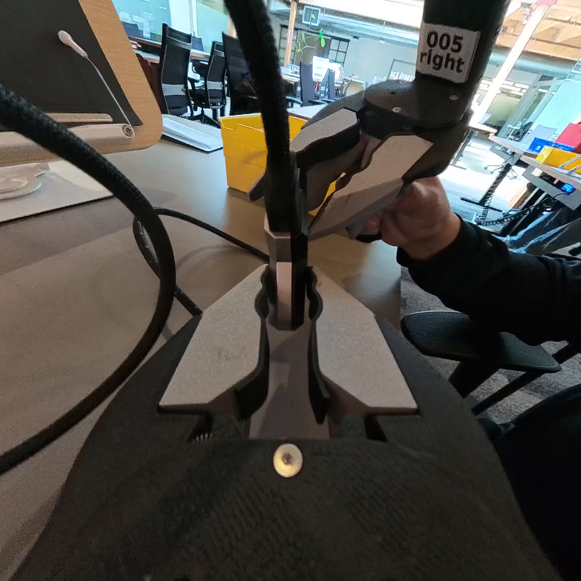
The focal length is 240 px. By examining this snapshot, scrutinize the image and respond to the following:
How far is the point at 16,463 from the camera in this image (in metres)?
0.128

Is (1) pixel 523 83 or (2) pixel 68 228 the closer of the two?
(2) pixel 68 228

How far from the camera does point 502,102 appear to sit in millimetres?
4998

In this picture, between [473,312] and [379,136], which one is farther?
[473,312]

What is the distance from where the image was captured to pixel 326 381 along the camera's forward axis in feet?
0.231

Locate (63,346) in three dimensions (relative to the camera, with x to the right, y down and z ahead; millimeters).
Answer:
(-166, 41, 178)

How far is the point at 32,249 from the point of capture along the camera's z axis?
24.3 cm

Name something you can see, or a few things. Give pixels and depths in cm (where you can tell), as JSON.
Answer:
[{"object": "braided cable", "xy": [270, 126]}, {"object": "chair armrest", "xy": [471, 342], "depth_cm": 34.8}]

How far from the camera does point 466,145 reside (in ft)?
16.100

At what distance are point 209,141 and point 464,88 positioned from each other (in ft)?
1.966

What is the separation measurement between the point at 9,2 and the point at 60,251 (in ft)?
0.723

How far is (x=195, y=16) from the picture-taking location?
4.995 meters

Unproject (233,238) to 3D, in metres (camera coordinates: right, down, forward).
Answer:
(-0.070, -0.064, 0.302)

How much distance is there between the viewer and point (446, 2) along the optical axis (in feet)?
0.463

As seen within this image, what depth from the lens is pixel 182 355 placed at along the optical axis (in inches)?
3.07

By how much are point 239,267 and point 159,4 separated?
736.4 centimetres

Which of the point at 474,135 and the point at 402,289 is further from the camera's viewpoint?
the point at 474,135

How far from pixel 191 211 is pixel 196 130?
0.436 metres
